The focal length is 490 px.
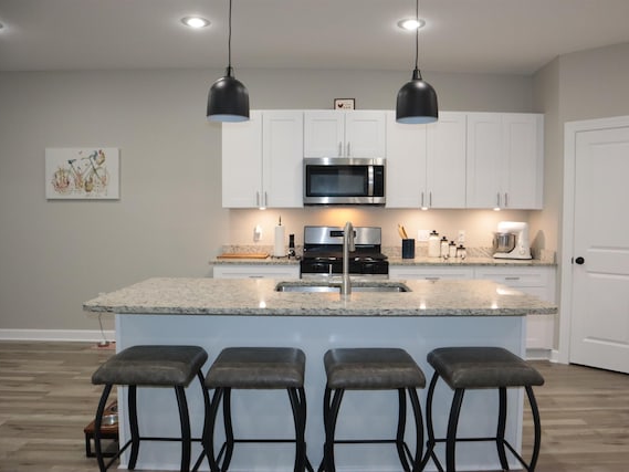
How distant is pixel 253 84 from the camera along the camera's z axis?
4789 mm

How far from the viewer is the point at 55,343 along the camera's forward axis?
4892mm

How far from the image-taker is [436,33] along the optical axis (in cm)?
376

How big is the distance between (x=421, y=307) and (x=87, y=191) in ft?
13.2

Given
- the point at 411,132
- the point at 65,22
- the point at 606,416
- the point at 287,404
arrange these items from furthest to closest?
the point at 411,132, the point at 65,22, the point at 606,416, the point at 287,404

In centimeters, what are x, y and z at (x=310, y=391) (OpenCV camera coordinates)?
(-2, 77, 238)

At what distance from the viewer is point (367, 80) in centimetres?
475

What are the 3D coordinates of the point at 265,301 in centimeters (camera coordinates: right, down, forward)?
(-22, 30, 222)

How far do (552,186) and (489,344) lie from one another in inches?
99.2

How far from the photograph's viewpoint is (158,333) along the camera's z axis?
7.91ft

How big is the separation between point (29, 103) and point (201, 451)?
164 inches

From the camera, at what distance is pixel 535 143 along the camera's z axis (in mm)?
4447

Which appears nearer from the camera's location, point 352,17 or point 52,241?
point 352,17

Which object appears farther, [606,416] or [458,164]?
[458,164]

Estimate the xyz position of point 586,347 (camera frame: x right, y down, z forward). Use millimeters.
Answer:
(2327, 955, 4087)

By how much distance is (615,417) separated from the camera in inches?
121

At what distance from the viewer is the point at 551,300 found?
4.30 metres

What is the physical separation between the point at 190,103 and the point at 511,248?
3386 mm

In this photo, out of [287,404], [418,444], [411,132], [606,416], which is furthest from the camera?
[411,132]

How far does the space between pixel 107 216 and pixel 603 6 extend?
4.59 metres

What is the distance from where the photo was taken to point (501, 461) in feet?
7.85

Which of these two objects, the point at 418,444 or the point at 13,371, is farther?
the point at 13,371

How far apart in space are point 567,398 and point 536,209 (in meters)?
1.82
